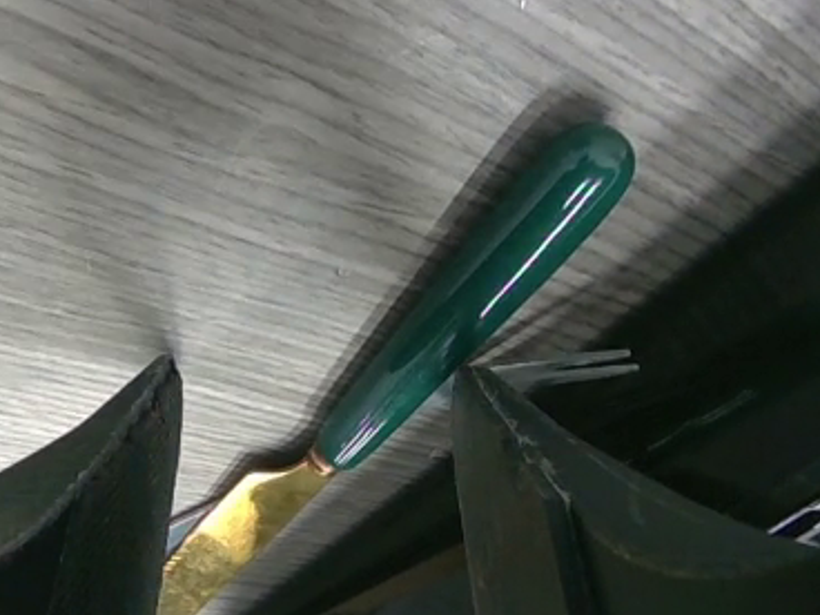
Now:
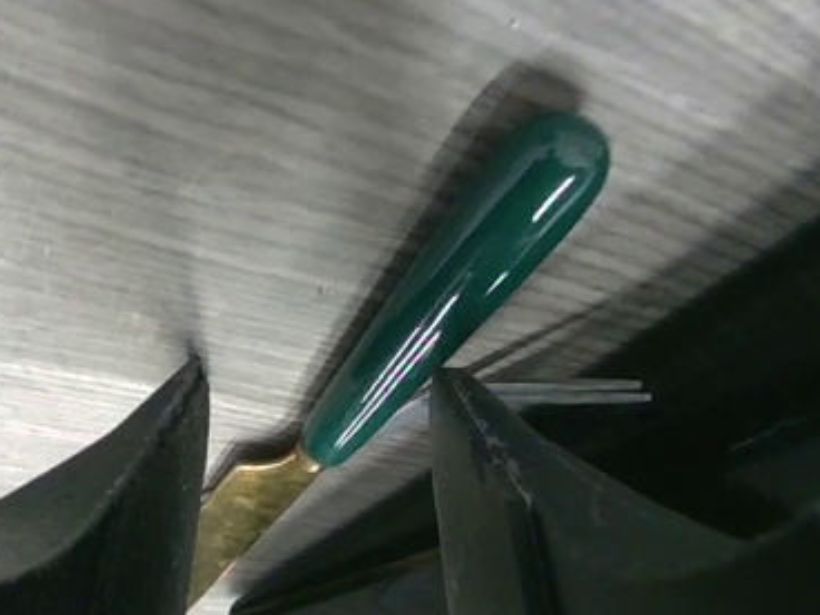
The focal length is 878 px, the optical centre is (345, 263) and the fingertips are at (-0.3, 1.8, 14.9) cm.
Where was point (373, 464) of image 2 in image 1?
[371, 468]
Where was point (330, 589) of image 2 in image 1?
out of view
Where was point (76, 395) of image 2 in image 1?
[95, 389]
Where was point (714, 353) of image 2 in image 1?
[680, 336]
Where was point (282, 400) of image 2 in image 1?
[294, 394]
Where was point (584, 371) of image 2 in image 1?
[568, 360]
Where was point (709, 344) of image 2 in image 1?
[676, 327]
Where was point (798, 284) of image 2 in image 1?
[753, 265]
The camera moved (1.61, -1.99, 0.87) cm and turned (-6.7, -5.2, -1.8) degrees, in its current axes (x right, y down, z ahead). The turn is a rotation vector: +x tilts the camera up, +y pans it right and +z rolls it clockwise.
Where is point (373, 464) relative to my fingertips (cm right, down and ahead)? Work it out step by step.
Match in image 1: (371, 468)
Lens distortion: small
Without the rotation = (371, 468) rotated by (6.7, 5.2, 1.8) degrees = (445, 365)
Shift in y = 365 - 464 = -99 px
Pixels from centre = 365 - 263 = 102 px
Depth = (focal length * move down - pixels from centre * move ahead) / shift = (878 * (-1.99) - 102 * 0.87) / (-99) = (-1747.22 - 88.74) / (-99) = -1835.96 / (-99) = 18.5 cm
Right of the camera = (x - centre x) * depth / focal length = (373 - 345) * 18.5 / 878 = 0.6 cm
Down from the camera = (y - centre y) * depth / focal length = (464 - 263) * 18.5 / 878 = 4.2 cm
Offset = (right, down, depth) - fingertips = (0.6, 4.2, 18.5) - (-0.3, 1.8, 14.9) = (0.9, 2.4, 3.6) cm
Is that point where the fingertips would close? no
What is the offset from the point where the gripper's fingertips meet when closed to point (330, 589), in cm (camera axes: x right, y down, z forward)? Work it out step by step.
Match in image 1: out of view, so can't triangulate
Depth by eye ~ 20.7 cm
Right of the camera = (x - centre x) * depth / focal length = (330 - 345) * 20.7 / 878 = -0.4 cm
Down from the camera = (y - centre y) * depth / focal length = (589 - 263) * 20.7 / 878 = 7.7 cm
Offset = (right, down, depth) - fingertips = (-0.4, 7.7, 20.7) - (-0.3, 1.8, 14.9) = (-0.1, 5.9, 5.8) cm
Is that point where the fingertips would close? no
